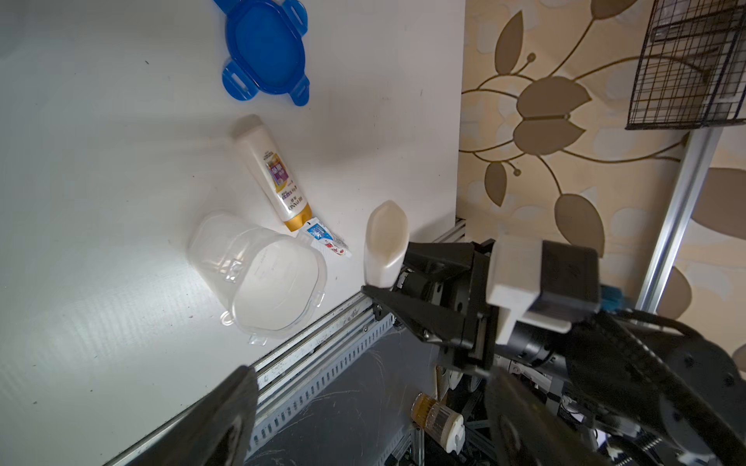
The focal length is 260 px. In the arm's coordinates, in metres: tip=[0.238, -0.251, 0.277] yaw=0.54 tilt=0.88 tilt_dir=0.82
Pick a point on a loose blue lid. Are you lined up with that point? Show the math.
Loose blue lid: pixel (264, 52)
Going straight down, the gripper lands at: (176, 242)
Gap right in the image ≈ 0.103 m
Gap up in the image ≈ 0.178 m
Image right, in the arm's axes = (cos(yaw), sin(yaw)) = (cos(0.54), sin(0.54)) = (0.858, 0.514)
Image up, in the arm's axes = (-sin(yaw), cos(yaw)) = (-0.514, 0.858)
Move = gap right × image right + gap up × image up = 0.103 × (0.858, 0.514) + 0.178 × (-0.514, 0.858) = (-0.003, 0.206) m
New position = tip + move = (0.238, -0.251) + (-0.003, 0.206) = (0.235, -0.045) m
Length of the move = √((-0.003)² + 0.206²) = 0.206 m
Lined up (within 0.02 m)? 0.206 ≥ 0.02, so no
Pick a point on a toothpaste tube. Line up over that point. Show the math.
Toothpaste tube: pixel (327, 242)
Going straight down, the gripper lands at: (176, 242)
Gap right in the image ≈ 0.184 m
Gap up in the image ≈ -0.040 m
Image right, in the arm's axes = (cos(yaw), sin(yaw)) = (cos(0.54), sin(0.54)) = (0.858, 0.514)
Image up, in the arm's axes = (-sin(yaw), cos(yaw)) = (-0.514, 0.858)
Move = gap right × image right + gap up × image up = 0.184 × (0.858, 0.514) + (-0.040) × (-0.514, 0.858) = (0.178, 0.060) m
New position = tip + move = (0.238, -0.251) + (0.178, 0.060) = (0.416, -0.191) m
Length of the move = √(0.178² + 0.060²) = 0.188 m
Lined up already (within 0.02 m)? 0.188 ≥ 0.02, so no
